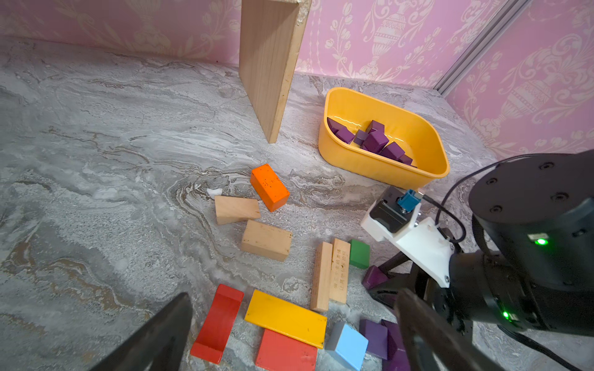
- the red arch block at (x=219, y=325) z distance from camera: 21.4 centimeters
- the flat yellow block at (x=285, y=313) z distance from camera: 23.3 centimeters
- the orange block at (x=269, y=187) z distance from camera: 29.8 centimeters
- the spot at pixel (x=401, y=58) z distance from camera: 62.3 centimeters
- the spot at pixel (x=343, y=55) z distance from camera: 56.9 centimeters
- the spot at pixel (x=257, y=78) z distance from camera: 37.0 centimeters
